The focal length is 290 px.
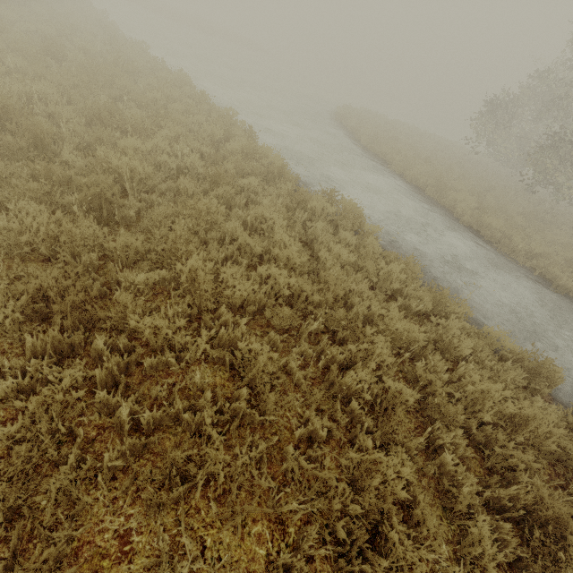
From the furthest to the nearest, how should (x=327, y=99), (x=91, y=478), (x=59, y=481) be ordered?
(x=327, y=99) → (x=91, y=478) → (x=59, y=481)

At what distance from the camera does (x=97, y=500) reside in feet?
7.57

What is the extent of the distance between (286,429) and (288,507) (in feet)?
2.67

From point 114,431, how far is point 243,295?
83.6 inches

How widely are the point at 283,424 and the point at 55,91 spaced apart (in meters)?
9.02

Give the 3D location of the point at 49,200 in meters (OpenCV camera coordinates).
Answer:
(-3.84, -1.40, 4.65)

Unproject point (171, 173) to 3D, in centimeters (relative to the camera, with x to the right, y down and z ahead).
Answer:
(-257, -253, 640)

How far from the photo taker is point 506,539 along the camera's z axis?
113 inches

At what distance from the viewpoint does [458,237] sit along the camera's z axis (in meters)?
10.2

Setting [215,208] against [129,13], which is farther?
[129,13]

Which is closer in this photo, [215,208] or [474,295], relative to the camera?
[215,208]

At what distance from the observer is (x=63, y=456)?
2273 mm

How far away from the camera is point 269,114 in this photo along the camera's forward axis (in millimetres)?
15555

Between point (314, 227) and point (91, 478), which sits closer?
point (91, 478)

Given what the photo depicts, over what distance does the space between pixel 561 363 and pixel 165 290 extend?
325 inches

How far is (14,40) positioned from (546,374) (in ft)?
52.5

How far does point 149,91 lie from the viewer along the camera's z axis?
28.9 ft

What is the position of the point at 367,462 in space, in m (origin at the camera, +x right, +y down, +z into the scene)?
(0.78, 1.69, 2.76)

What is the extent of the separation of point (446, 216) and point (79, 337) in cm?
1266

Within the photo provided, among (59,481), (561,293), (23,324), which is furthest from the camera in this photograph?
(561,293)

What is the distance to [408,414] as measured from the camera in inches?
154

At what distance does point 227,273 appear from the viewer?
13.5ft

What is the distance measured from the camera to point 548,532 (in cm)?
299
